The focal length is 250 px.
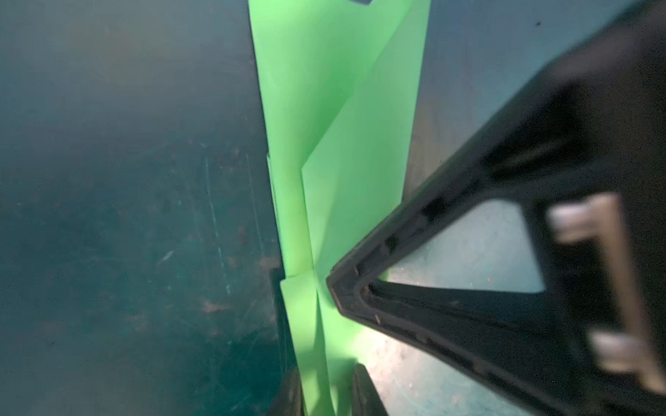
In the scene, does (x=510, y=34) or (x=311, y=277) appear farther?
(x=510, y=34)

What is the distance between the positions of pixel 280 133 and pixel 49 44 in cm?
7.7

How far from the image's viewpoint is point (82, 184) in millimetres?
81

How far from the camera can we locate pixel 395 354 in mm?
107

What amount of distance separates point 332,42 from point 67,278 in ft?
0.416

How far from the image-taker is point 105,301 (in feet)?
0.261

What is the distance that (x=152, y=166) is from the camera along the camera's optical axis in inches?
3.43

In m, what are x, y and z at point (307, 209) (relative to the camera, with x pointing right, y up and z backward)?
(-0.010, -0.001, -0.101)

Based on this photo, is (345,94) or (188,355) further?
(345,94)

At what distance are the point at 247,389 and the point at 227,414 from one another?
0.010 metres

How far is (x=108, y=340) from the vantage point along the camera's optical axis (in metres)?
0.079

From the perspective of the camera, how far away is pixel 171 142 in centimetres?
9.0

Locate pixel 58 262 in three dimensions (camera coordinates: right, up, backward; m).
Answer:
(-0.088, -0.016, -0.077)

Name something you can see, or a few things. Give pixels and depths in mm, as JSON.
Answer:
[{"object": "paper plane", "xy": [332, 104], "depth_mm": 108}]

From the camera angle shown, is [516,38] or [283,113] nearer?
[283,113]

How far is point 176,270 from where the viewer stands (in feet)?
0.283

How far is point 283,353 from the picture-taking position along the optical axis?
3.69 inches

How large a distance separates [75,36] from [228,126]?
0.176 feet
